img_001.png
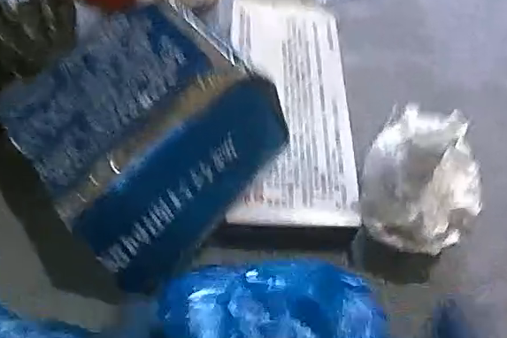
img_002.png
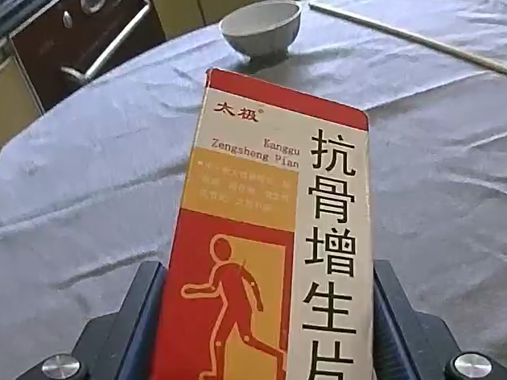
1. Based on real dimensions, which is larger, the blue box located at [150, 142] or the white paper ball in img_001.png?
the blue box
